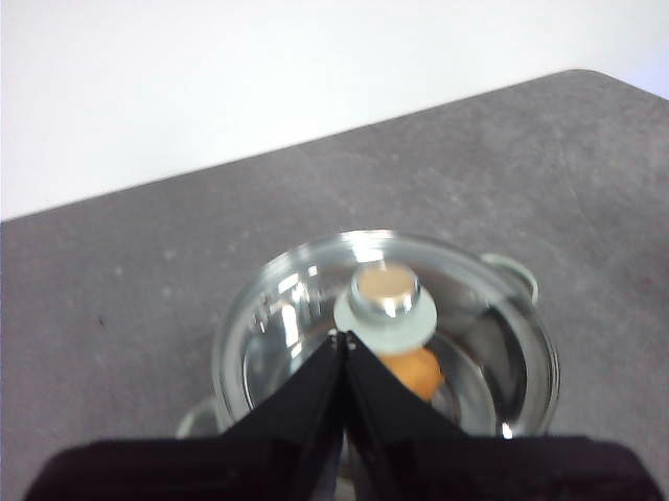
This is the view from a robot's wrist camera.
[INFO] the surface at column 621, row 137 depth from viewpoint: 84 centimeters.
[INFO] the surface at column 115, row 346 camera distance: 53 centimeters.
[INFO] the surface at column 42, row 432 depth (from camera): 45 centimeters.
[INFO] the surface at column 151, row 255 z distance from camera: 65 centimeters.
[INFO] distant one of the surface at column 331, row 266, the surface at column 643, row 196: The surface at column 643, row 196.
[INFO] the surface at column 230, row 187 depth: 77 centimeters.
